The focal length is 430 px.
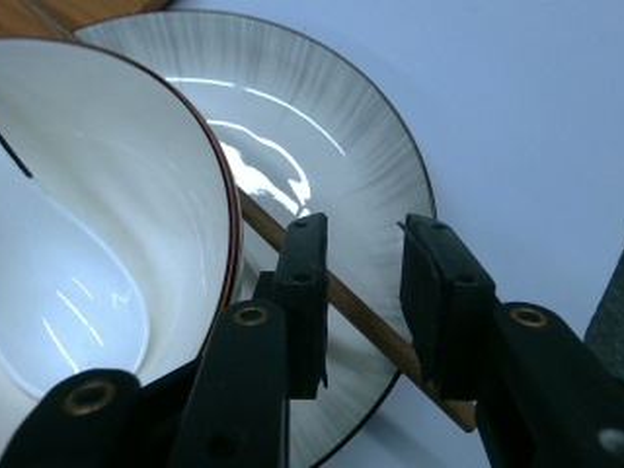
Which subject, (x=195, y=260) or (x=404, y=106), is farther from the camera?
(x=404, y=106)

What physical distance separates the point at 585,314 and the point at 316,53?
0.494 feet

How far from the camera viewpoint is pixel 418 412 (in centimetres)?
15.5

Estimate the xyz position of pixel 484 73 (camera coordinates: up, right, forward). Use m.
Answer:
(0.079, 0.085, 0.205)

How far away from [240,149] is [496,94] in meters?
0.125

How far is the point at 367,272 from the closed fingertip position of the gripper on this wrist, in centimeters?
4.7

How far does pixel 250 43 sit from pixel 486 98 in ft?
0.369

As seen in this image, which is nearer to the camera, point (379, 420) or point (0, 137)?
point (0, 137)

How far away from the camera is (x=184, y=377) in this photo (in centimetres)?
6.7

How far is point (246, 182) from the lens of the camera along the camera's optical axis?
169mm

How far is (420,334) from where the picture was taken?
0.088 m

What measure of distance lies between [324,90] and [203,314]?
3.88 inches

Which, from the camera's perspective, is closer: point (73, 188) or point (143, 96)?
point (143, 96)

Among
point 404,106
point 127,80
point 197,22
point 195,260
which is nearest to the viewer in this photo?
point 127,80

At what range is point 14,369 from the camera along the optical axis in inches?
4.98

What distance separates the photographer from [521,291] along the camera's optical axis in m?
0.168

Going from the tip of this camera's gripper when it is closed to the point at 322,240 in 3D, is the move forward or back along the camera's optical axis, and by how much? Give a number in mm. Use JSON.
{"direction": "back", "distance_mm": 20}

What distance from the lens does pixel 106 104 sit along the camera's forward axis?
0.124 m

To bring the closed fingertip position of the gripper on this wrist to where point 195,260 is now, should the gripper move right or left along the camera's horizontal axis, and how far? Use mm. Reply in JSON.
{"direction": "left", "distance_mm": 51}

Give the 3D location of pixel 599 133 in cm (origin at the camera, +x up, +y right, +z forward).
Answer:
(4.8, 13.7, 19.5)

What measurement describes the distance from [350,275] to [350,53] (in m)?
0.113

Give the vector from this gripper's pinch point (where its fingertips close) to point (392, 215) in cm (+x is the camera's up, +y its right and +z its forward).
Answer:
(1.3, 1.7, 4.5)

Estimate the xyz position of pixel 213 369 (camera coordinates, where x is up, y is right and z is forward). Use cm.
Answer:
(-1.9, -1.4, 5.9)

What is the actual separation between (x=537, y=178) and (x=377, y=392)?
0.405 feet

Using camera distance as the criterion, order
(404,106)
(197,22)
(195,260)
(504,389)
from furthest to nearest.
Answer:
(404,106) > (197,22) > (195,260) > (504,389)

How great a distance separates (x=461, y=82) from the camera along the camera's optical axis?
20.2 cm

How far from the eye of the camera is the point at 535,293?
0.168 meters
